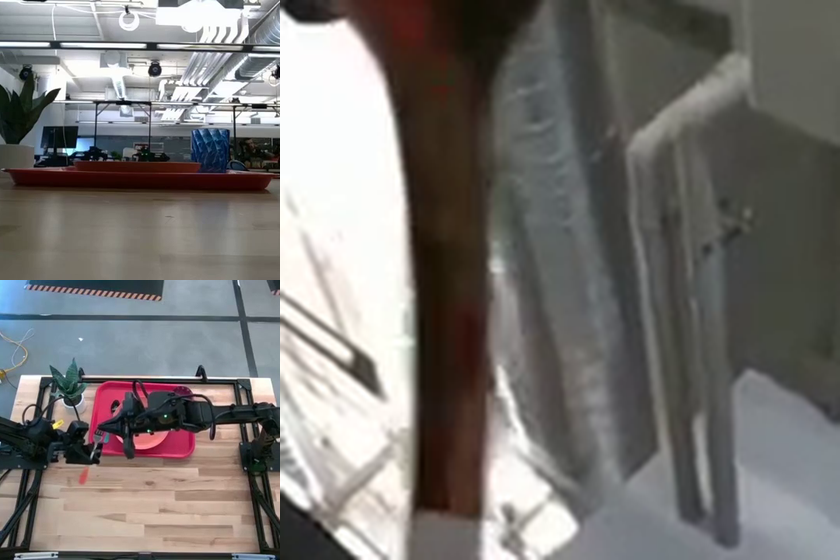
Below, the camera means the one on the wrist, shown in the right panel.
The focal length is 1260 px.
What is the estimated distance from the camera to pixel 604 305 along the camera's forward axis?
141.82 inches

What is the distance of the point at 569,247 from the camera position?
3.47 m

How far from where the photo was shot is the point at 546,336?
12.021 ft

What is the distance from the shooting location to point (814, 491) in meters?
3.63

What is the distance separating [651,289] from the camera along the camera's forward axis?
10.157ft

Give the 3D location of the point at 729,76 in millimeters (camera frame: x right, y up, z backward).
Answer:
(310, 385, -2604)

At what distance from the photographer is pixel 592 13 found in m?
3.25

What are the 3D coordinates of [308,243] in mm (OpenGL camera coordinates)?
(-931, 137, -4625)

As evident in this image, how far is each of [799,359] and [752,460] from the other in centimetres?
33.5

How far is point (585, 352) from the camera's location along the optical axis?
12.015ft

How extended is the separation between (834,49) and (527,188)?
1365mm

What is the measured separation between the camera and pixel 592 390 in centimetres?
373.5

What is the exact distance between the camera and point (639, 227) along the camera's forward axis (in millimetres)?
2992

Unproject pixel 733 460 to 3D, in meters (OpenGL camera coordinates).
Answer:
(0.455, -0.497, -3.514)
